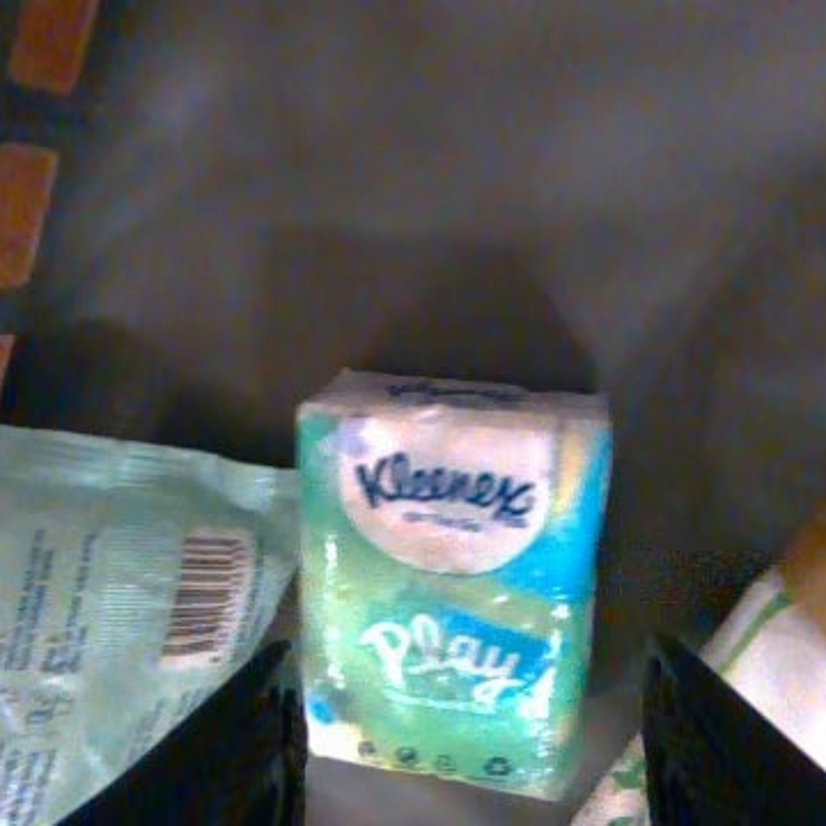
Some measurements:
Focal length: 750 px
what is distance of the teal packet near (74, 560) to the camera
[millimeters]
roughly 131 mm
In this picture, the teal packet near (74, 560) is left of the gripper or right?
left
